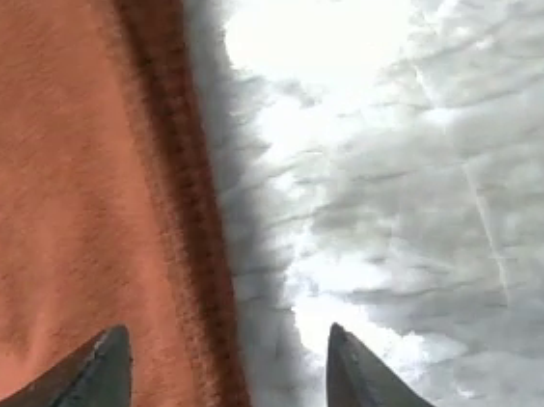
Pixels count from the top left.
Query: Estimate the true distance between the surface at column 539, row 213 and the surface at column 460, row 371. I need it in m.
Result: 0.043 m
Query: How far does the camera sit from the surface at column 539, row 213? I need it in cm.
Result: 17.0 cm
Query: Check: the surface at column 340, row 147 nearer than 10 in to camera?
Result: yes
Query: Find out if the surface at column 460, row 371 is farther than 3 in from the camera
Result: yes
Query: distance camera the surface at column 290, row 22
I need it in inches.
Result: 7.3 in
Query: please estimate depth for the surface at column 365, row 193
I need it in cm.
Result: 18.5 cm
